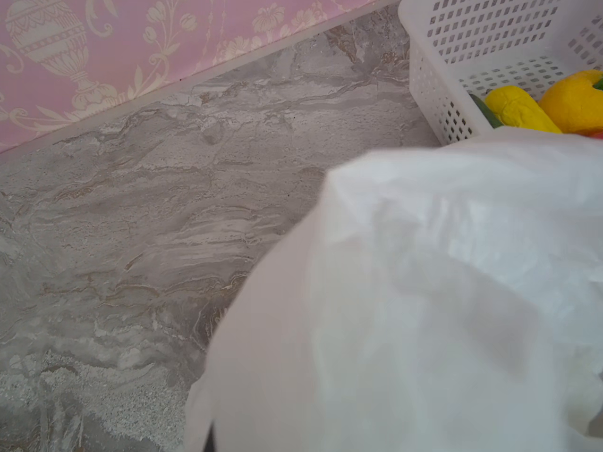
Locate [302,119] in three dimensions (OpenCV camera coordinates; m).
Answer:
(-0.001, -0.132, 0.416)

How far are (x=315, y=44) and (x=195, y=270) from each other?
0.35m

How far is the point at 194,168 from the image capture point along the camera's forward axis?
0.38m

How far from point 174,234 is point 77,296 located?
0.402ft

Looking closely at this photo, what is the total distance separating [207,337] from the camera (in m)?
0.32

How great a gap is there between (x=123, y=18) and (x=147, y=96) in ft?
0.33

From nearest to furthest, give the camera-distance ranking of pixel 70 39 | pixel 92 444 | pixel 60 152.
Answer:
1. pixel 92 444
2. pixel 70 39
3. pixel 60 152

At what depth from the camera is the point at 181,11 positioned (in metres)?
0.38

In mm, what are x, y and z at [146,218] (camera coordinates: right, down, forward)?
(-187, -8, 357)

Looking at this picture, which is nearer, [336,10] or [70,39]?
[70,39]

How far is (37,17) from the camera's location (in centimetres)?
29.9

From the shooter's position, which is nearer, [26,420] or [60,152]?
[26,420]

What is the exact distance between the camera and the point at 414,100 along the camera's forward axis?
0.43 metres

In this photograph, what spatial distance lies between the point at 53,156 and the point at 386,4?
547 mm

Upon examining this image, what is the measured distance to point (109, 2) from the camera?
0.32 m

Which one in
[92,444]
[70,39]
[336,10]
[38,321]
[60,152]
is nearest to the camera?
[92,444]

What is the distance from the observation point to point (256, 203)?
1.213 ft

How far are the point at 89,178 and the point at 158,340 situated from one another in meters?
0.22

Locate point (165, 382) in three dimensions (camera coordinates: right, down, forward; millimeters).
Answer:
(-131, 140, 299)

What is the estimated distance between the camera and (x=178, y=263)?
0.34 meters

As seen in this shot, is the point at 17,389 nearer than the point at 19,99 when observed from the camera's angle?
Yes

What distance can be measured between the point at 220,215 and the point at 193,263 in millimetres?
59

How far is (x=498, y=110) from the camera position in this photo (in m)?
0.37
